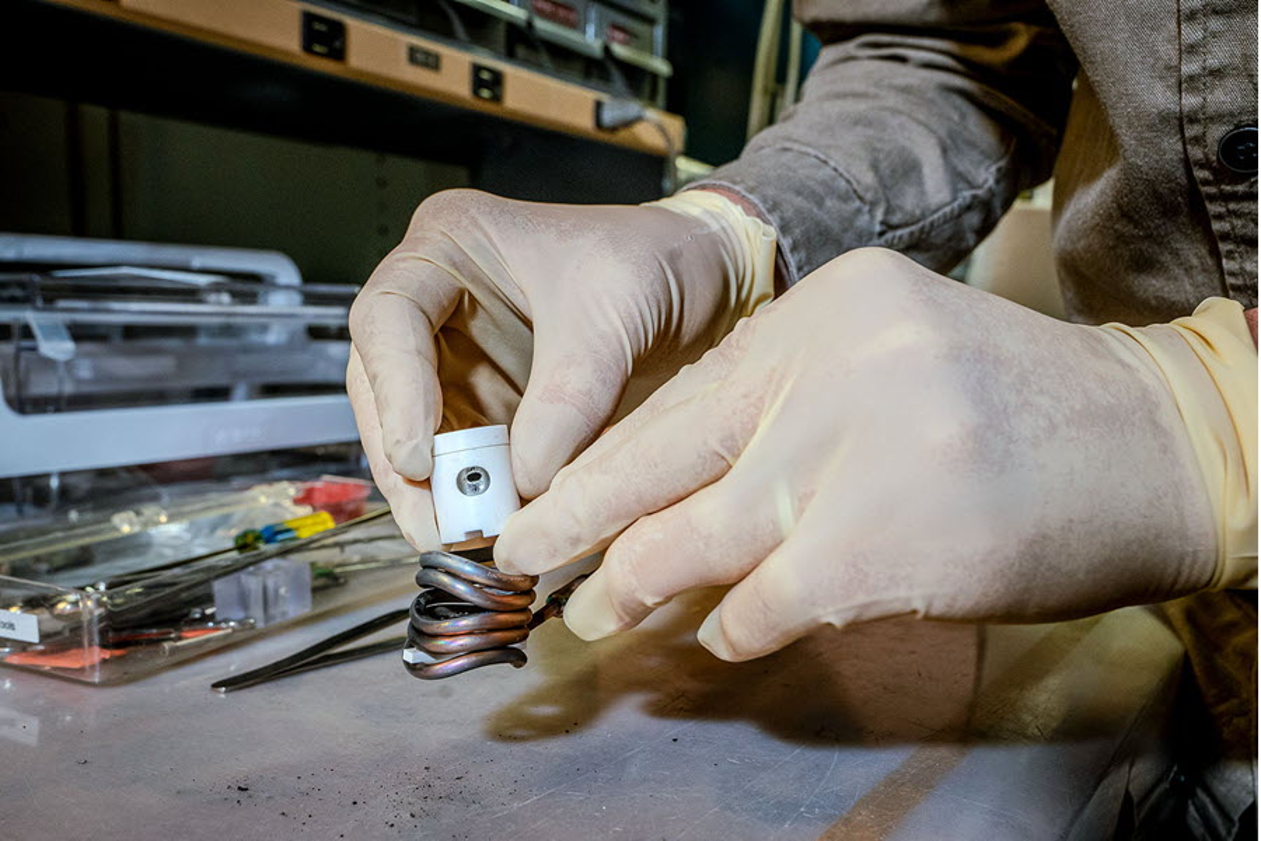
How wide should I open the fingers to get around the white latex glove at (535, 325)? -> About 9.6 cm
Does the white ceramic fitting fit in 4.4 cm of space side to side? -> Yes
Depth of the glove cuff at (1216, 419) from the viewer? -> About 30.9 cm
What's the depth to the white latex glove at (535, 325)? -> About 39.6 cm
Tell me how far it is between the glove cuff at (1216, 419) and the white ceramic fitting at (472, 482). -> About 20.7 cm
